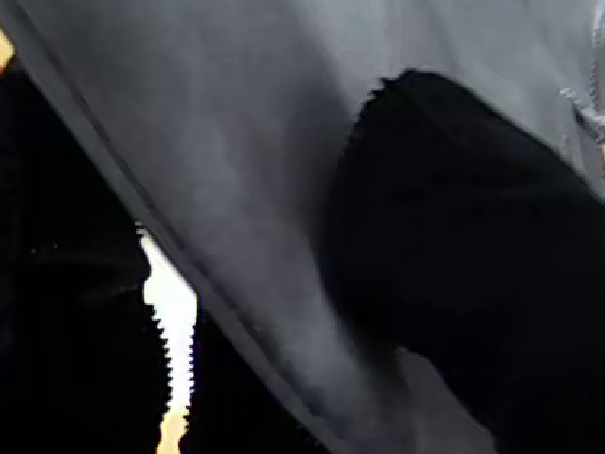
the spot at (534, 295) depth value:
7.0 centimetres
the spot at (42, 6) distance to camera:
7.2 centimetres
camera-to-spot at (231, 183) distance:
8.9 centimetres
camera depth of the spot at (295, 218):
9.5 centimetres
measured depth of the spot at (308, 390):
9.2 centimetres
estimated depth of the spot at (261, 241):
9.0 centimetres
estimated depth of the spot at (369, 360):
9.7 centimetres
